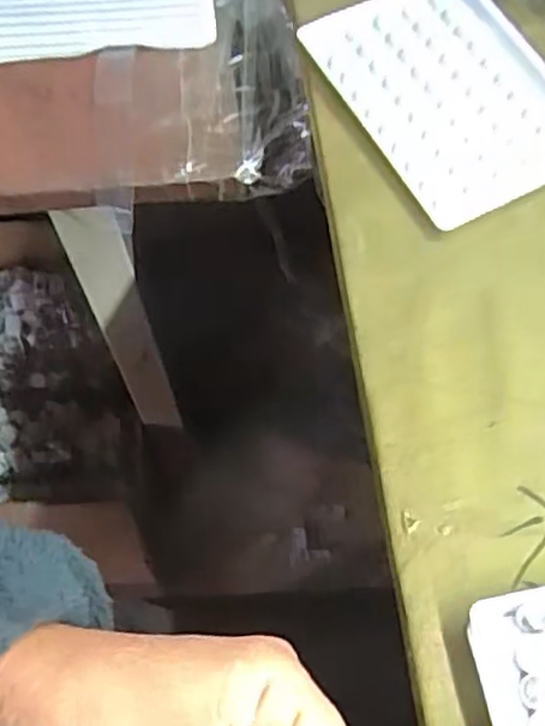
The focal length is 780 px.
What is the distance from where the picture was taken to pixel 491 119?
1.220 ft

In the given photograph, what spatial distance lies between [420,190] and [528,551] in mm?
167

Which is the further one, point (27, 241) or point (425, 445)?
point (27, 241)

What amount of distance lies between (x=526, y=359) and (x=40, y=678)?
8.47 inches

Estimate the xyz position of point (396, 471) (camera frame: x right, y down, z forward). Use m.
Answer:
(0.048, 0.041, 0.292)

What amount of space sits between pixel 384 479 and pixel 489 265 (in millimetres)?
108

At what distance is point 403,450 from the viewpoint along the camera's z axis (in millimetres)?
296

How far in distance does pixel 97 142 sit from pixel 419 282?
19.0cm

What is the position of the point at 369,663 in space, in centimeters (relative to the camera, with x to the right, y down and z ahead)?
(8.7, 27.2, 67.3)

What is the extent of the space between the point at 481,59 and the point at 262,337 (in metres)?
0.538

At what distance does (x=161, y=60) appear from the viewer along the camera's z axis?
448 mm

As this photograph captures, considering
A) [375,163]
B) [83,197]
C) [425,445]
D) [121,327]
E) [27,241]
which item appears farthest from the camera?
[27,241]

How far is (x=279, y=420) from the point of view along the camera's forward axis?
93.1 centimetres

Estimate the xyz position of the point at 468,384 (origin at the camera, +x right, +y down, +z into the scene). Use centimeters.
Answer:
(8.0, 0.9, 31.0)

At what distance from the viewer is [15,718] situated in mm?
221

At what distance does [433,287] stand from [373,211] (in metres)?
0.045

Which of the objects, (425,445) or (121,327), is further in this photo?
(121,327)

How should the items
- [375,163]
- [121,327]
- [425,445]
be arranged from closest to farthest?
1. [425,445]
2. [375,163]
3. [121,327]

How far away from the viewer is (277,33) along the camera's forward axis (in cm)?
44.9

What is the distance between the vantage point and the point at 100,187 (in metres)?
0.410

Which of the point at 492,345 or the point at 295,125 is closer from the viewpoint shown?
the point at 492,345

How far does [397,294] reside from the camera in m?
0.330

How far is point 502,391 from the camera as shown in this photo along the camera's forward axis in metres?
0.306
